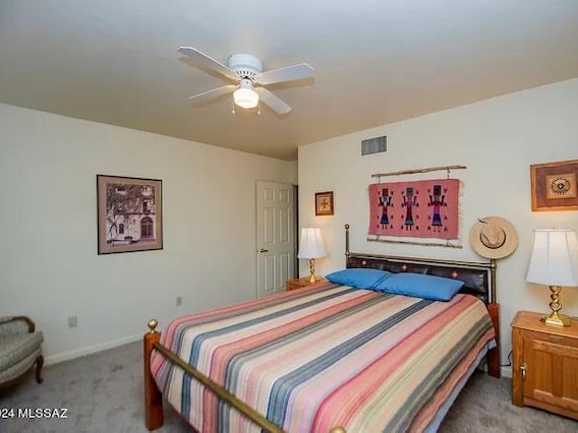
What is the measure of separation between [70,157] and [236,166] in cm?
209

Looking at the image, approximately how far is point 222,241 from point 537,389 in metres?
3.80

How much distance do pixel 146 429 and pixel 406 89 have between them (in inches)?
129

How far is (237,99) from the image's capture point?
194cm

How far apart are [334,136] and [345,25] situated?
2295 mm

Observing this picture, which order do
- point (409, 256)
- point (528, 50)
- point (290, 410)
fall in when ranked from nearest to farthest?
1. point (290, 410)
2. point (528, 50)
3. point (409, 256)

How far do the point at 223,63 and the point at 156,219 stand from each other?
7.84 feet

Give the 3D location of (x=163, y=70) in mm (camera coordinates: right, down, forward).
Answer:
(-914, -1066, 2236)

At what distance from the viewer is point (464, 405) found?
225 centimetres

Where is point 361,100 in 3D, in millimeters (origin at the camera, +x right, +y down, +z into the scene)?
(676, -1079, 2771)

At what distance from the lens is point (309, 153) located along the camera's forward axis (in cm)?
435

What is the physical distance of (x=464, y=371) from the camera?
185cm

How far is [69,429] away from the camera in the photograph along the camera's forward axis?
6.99ft

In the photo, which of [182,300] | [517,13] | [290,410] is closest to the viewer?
[290,410]

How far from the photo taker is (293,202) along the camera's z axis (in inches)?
220

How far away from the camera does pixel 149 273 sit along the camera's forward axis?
150 inches

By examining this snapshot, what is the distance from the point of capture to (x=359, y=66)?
2.16 meters

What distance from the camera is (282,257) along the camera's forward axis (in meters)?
5.35

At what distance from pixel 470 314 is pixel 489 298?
61 centimetres

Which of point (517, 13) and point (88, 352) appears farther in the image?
point (88, 352)

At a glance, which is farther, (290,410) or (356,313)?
(356,313)

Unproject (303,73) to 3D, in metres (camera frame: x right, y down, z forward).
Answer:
(0.09, -0.83, 1.75)

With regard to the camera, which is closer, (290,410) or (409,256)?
(290,410)
